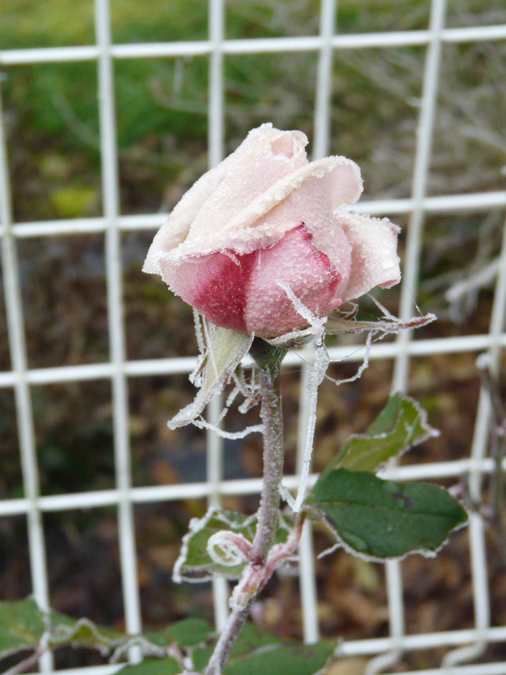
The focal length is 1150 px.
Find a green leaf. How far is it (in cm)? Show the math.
Pixel: (385, 513)
Opposite edges: (306, 499), (460, 525)
Span in the image = √((460 − 306)² + (525 − 499)²) = 156 px
Real span ≈ 3.8 cm
Distance from the camera = focal length × real span ÷ span in the image = 1150 × 3.8 ÷ 156 = 28.0 cm
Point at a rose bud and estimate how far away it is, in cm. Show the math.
Pixel: (273, 237)
Opposite edges: (148, 253), (390, 222)
Span in the image = √((390 − 148)² + (253 − 222)²) = 244 px
Real span ≈ 4.8 cm
Distance from the camera = focal length × real span ÷ span in the image = 1150 × 4.8 ÷ 244 = 22.6 cm
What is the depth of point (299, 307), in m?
0.223
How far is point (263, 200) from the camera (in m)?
0.221
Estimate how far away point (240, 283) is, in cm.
22.5
